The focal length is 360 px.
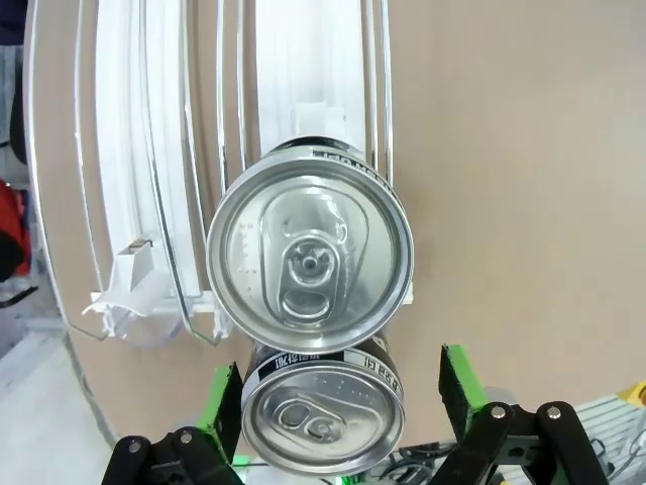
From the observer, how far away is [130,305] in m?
0.182

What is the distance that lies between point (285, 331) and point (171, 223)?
0.166m

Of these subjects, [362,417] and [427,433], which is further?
[427,433]

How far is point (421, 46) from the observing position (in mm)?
204

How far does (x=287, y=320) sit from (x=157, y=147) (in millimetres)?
178

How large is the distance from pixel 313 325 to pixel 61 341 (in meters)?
1.636

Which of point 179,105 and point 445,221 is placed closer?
point 179,105

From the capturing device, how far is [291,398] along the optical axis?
0.110m

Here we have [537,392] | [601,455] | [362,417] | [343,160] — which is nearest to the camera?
[343,160]

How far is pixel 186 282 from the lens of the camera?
0.796 feet

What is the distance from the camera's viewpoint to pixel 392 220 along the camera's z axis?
0.301 ft

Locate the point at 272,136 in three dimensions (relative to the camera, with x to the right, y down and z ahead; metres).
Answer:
(-0.036, -0.077, 0.215)

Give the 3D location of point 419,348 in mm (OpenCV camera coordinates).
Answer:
(71, 68, 278)

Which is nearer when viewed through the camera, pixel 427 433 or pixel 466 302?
pixel 466 302

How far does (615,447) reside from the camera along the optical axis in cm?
56.5

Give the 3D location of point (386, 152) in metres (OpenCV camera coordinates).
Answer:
(0.036, -0.070, 0.224)

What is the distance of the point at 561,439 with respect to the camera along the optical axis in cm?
7.8

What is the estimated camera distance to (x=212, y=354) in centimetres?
27.3

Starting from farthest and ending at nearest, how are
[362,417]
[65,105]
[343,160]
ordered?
1. [65,105]
2. [362,417]
3. [343,160]

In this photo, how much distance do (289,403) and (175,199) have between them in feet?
0.556

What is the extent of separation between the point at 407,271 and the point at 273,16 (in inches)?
7.49

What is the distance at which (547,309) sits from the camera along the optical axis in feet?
0.894

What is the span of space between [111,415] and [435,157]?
1.213 ft
